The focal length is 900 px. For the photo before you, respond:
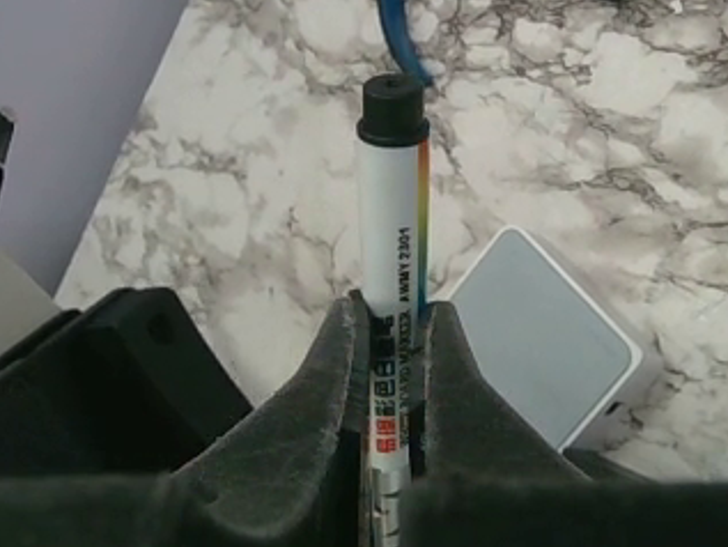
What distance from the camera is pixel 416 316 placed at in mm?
136

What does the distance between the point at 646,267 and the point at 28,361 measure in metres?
0.288

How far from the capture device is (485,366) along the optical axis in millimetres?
431

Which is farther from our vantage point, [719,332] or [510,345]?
[510,345]

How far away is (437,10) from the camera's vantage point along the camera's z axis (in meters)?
0.547

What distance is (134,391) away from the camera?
0.214m

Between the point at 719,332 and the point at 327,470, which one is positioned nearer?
the point at 327,470

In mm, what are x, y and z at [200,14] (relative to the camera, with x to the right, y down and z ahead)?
(-134, -214, 744)

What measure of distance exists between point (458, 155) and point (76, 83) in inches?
16.23

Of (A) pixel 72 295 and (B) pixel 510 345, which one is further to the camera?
(A) pixel 72 295

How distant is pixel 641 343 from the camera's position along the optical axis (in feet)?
1.256

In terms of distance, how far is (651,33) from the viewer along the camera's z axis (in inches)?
17.04

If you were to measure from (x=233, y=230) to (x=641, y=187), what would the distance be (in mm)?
312

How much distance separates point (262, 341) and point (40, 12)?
35.8cm

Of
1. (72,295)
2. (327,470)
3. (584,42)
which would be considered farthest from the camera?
(72,295)

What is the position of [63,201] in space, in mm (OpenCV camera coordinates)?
(-260, -64, 805)

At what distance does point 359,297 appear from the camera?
0.147 meters

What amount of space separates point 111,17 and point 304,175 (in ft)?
0.964

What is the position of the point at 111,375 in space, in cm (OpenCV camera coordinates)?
(-5.8, 2.3, 21.5)

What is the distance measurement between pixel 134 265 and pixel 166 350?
51.5 cm

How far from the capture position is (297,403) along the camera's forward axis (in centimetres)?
10.2

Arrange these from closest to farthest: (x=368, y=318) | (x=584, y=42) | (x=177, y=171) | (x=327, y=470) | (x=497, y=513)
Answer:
(x=497, y=513) → (x=327, y=470) → (x=368, y=318) → (x=584, y=42) → (x=177, y=171)

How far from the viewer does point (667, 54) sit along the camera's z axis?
42.4cm
